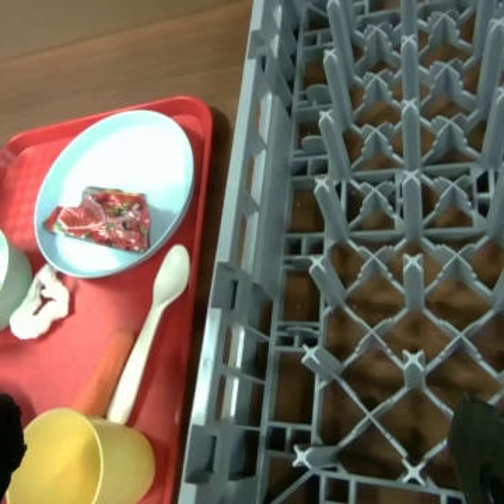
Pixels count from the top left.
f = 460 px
What width must the gripper clear to close on the red candy wrapper at (109, 217), in centimetres? Answer: 5.2 centimeters.
Pick the farther one: the red candy wrapper at (109, 217) or the orange carrot at (91, 403). Answer: The red candy wrapper.
